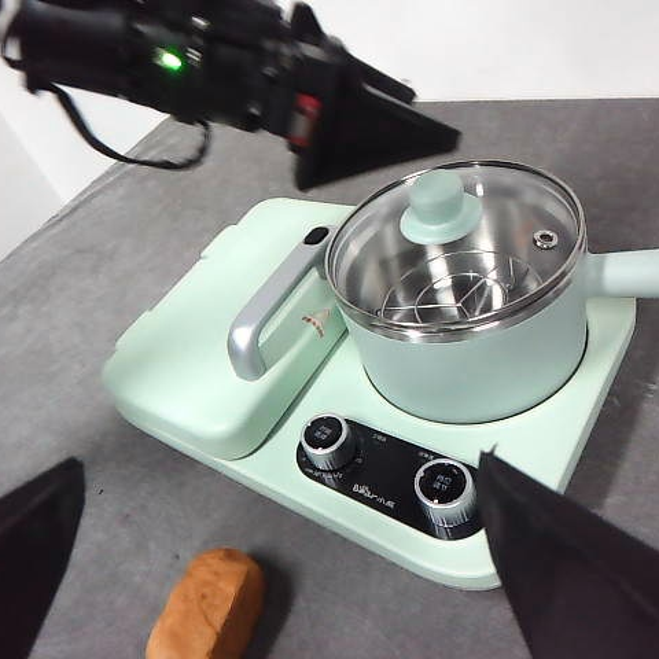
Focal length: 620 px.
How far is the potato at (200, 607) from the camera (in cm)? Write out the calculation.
Actual size ≈ 6.0 cm
Edges: (171, 593), (253, 634)
Apparent size = √((253 - 171)² + (634 - 593)²) = 92 px
Depth = focal length × actual size / apparent size = 620 × 6.0 / 92 = 40.4 cm
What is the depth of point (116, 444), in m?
0.580
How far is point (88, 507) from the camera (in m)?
0.538
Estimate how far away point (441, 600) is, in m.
0.384
